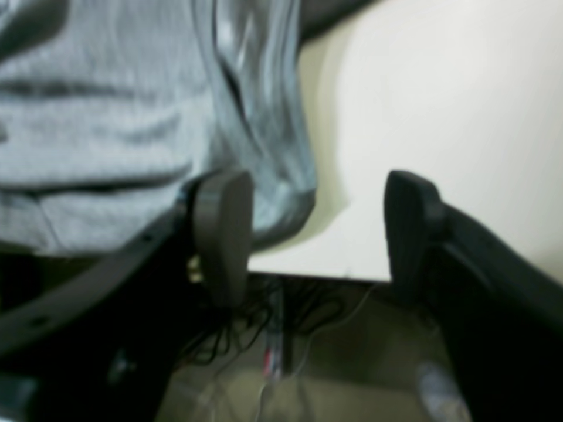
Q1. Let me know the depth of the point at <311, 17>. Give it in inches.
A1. ~7.7 inches

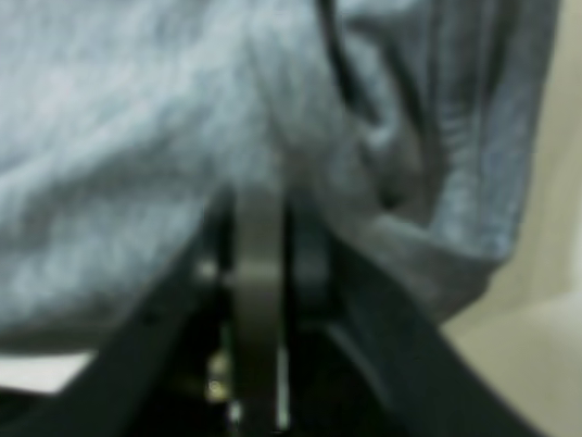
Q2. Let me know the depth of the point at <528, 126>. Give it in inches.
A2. ~4.8 inches

